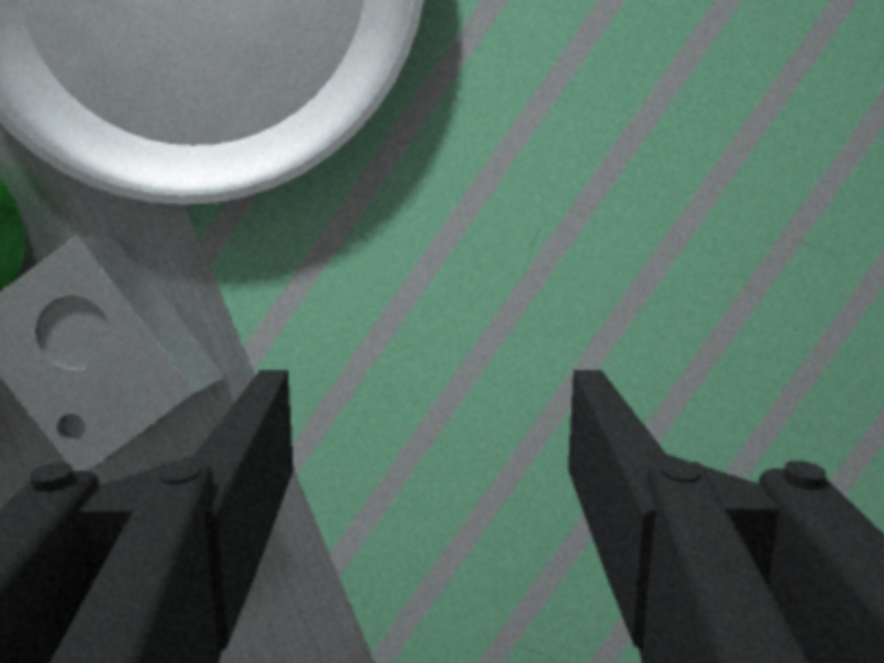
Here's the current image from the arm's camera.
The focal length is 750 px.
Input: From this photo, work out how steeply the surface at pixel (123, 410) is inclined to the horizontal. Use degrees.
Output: 0 deg
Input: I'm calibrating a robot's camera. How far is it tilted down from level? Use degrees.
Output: 85 deg
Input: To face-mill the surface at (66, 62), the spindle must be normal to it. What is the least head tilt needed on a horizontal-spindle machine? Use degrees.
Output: 90 deg
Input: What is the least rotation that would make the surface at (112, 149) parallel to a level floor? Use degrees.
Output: 22 deg
